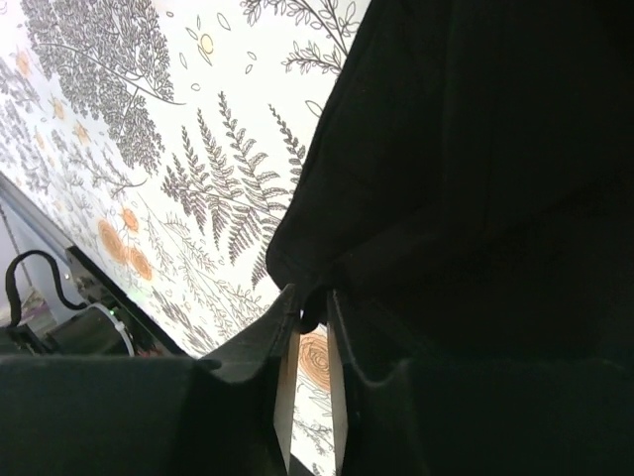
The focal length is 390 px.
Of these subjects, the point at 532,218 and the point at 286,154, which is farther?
the point at 286,154

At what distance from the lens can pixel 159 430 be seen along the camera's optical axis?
35 mm

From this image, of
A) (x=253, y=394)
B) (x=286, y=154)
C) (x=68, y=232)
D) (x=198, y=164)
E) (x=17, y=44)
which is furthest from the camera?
(x=68, y=232)

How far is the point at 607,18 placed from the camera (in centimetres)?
7.6

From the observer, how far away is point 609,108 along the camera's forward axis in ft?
0.26

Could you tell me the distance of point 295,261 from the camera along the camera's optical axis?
0.545 ft

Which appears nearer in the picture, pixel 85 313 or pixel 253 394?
pixel 253 394

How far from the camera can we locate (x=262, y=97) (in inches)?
6.01

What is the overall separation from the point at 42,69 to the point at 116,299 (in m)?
0.20

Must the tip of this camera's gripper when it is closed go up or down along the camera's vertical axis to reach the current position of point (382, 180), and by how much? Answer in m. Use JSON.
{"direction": "up", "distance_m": 0.039}

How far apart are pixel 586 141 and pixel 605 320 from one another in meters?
0.05

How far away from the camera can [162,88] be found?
189 mm

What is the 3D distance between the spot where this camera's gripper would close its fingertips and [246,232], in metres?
0.06

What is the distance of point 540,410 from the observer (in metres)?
0.03

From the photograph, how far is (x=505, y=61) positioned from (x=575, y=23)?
1.5 centimetres

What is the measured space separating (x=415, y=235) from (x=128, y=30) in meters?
0.17

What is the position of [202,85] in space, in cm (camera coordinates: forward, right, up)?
(17.1, -5.1, 6.9)

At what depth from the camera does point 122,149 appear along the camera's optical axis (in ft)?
0.79

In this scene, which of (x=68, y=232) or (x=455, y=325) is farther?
(x=68, y=232)

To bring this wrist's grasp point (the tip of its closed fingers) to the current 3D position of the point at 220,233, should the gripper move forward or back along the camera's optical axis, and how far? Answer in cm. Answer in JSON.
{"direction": "forward", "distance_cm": 6.3}

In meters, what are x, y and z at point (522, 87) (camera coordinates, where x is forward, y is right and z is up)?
(0.078, 0.041, 0.031)

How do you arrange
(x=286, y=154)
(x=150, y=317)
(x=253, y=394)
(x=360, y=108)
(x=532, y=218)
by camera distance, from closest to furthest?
(x=253, y=394)
(x=532, y=218)
(x=360, y=108)
(x=286, y=154)
(x=150, y=317)

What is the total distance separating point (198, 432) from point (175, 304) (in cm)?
26.5

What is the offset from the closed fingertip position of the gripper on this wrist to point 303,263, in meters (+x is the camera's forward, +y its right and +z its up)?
(0.014, -0.004, 0.010)

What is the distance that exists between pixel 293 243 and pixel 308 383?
0.326ft

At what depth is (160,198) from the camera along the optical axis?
0.24m

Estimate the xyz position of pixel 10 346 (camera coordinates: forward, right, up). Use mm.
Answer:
(297, -237, -80)
